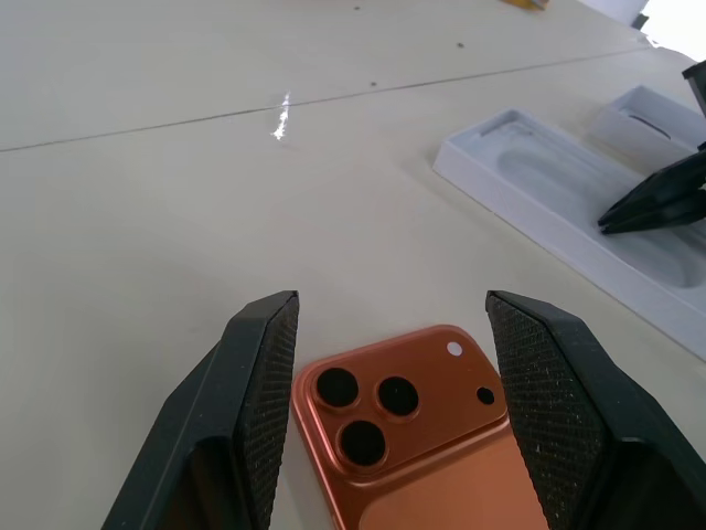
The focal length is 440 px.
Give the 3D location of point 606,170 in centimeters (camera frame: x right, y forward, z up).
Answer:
(16.9, 29.0, 6.5)

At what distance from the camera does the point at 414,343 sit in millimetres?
160

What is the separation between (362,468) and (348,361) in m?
0.035

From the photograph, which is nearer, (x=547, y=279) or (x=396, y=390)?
(x=396, y=390)

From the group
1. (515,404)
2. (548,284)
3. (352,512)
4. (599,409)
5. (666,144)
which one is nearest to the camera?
(599,409)

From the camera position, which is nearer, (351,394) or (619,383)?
(619,383)

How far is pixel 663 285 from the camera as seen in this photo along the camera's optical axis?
233 mm

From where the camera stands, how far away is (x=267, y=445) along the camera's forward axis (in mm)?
71

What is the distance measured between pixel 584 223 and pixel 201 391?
252mm

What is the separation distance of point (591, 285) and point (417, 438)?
14.3cm

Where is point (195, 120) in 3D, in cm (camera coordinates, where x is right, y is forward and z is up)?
(-8.8, 24.1, 8.2)

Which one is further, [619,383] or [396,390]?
[396,390]

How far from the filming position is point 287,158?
9.31 inches

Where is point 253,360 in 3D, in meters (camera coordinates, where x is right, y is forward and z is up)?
(-0.016, 0.069, -0.015)

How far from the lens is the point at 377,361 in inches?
5.91

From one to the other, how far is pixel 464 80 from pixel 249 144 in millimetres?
218

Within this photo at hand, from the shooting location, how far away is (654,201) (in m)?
0.234

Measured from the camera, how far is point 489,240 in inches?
9.06

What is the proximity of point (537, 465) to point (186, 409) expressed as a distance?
60 millimetres

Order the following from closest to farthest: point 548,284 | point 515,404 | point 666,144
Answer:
point 515,404, point 548,284, point 666,144

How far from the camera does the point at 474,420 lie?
14.4 cm

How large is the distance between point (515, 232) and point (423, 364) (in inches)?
4.76

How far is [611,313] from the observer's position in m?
0.214
